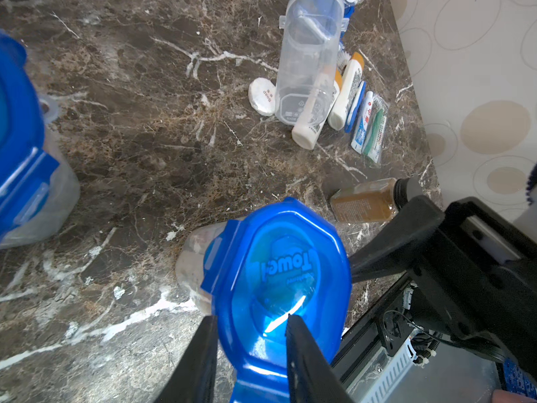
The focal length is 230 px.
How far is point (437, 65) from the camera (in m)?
0.527
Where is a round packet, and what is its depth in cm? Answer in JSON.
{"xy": [261, 95], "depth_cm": 28.9}
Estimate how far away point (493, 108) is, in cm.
47.8
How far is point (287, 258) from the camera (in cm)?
11.7
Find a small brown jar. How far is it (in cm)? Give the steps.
Location: (364, 202)
Edge pixels: (373, 181), (380, 222)
Apparent size = √((380 − 373)² + (222 − 181)²) = 42 px
Real size ≈ 5.1 cm
Distance = focal length × real size ÷ apparent size = 230 × 5.1 ÷ 42 = 27.9 cm
